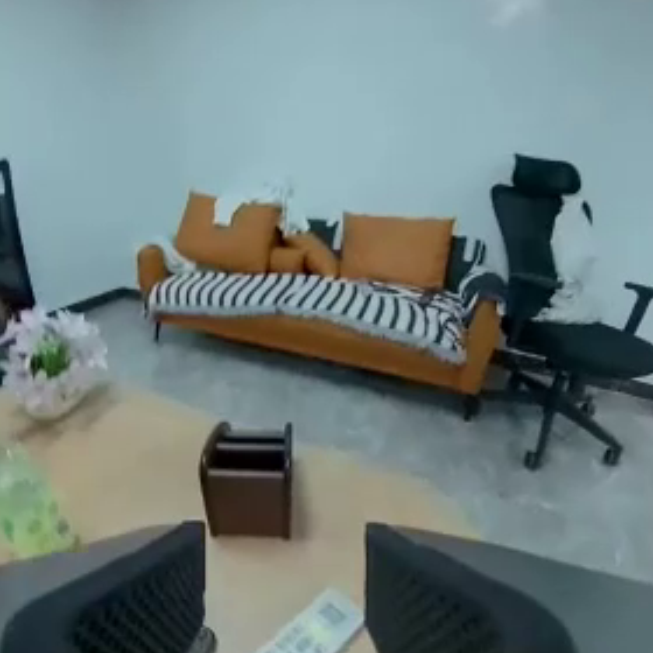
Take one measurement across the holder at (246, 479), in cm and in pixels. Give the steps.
Actual size ≈ 10.4 cm
Edges: (199, 480), (292, 480)
Apparent size = 292 - 199 = 93 px
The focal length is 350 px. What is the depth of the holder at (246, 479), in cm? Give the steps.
Depth = focal length × actual size / apparent size = 350 × 10.4 / 93 = 39.1 cm
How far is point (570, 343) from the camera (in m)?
0.94
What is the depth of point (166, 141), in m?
2.07
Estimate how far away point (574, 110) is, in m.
1.10
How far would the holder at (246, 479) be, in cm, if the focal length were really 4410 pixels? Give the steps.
Depth = focal length × actual size / apparent size = 4410 × 10.4 / 93 = 493.2 cm
